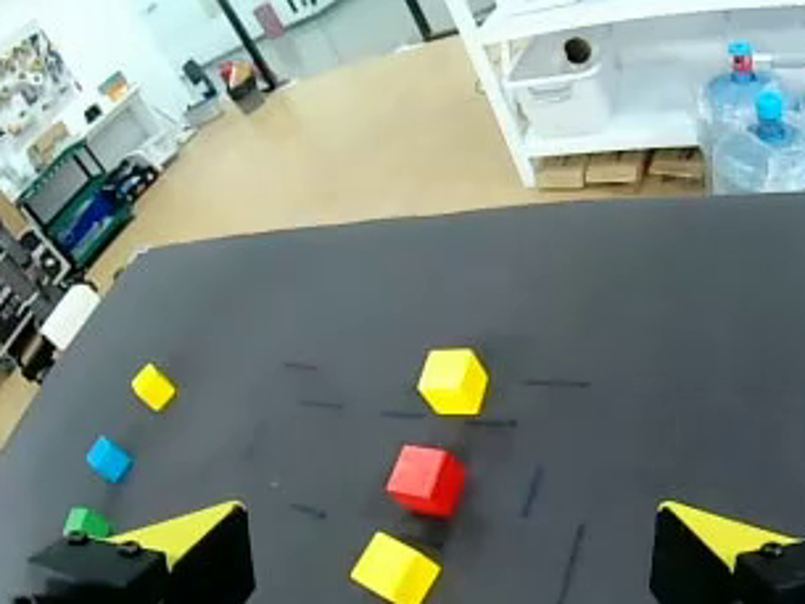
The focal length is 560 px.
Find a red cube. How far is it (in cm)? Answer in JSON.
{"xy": [428, 478], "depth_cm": 29.7}
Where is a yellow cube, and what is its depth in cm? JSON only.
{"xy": [391, 571], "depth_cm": 26.6}
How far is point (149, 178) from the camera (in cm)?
408.0
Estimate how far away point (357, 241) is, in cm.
54.8
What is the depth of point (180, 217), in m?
3.135
